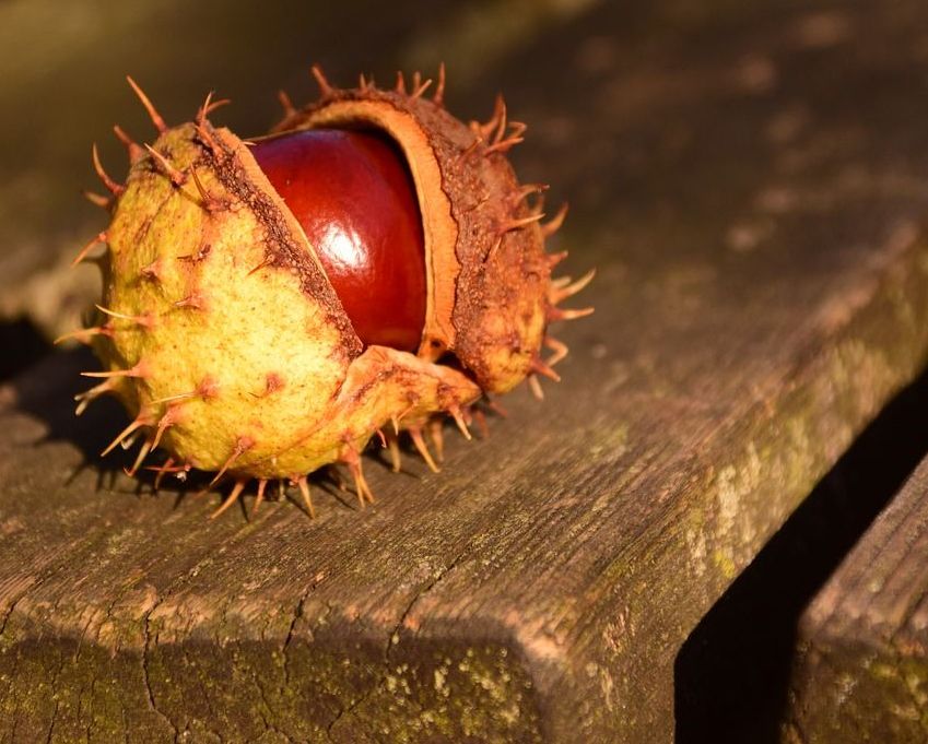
width of the horse chestnut at <320, 286> = 5.8 centimeters
true distance the glossy brown nut at <356, 225> to the horse chestnut at <320, 286> = 1.0 centimeters
range to the horse chestnut at <320, 286> = 21.4 centimeters
